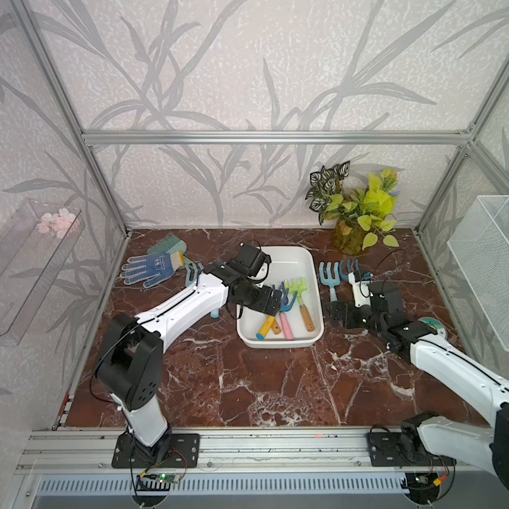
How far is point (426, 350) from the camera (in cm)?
56.9
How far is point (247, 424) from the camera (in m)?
0.790
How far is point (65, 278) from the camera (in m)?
0.920
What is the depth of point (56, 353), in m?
0.877
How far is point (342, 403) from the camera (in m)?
0.823
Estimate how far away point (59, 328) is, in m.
0.892
